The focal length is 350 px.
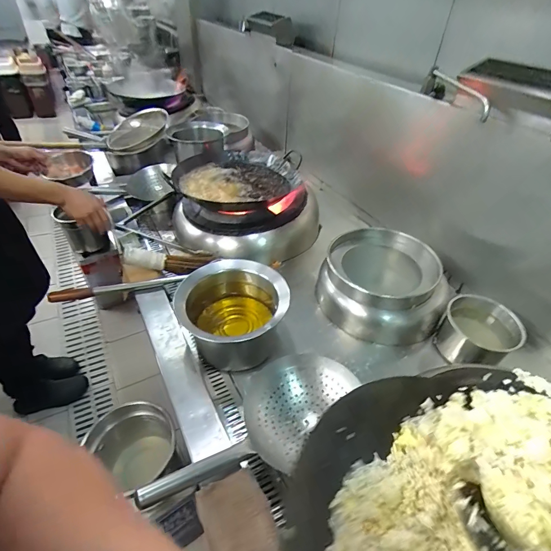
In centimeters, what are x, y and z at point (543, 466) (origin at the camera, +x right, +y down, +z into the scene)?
(31.2, 22.3, 40.3)

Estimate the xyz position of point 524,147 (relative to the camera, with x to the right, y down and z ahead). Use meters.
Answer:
(0.584, -0.301, 0.812)

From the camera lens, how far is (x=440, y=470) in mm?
505

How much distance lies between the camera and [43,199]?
37.67 inches

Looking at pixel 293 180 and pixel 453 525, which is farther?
pixel 293 180

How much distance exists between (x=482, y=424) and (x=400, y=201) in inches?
38.44

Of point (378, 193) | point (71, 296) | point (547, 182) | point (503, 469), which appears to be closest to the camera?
point (503, 469)

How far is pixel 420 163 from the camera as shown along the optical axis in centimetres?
117.7

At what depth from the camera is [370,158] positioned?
1430mm

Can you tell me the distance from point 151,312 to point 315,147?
106.5cm

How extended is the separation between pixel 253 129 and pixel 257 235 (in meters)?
0.999

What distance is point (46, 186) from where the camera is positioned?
957 millimetres

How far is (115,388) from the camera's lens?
5.182ft

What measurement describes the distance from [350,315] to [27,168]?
116.9 cm

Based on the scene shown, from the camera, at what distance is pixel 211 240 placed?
117.3 centimetres

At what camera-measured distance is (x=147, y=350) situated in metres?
1.772

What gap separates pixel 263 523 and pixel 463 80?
1.029 m

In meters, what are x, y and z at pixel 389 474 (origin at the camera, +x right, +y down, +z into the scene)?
(0.173, 0.304, 0.527)

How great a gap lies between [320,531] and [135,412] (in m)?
0.606

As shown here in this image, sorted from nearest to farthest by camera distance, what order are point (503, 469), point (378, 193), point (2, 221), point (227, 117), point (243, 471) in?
point (503, 469) → point (243, 471) → point (2, 221) → point (378, 193) → point (227, 117)

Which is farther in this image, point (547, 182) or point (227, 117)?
point (227, 117)

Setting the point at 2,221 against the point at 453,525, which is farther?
the point at 2,221

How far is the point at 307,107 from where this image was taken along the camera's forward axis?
1628mm
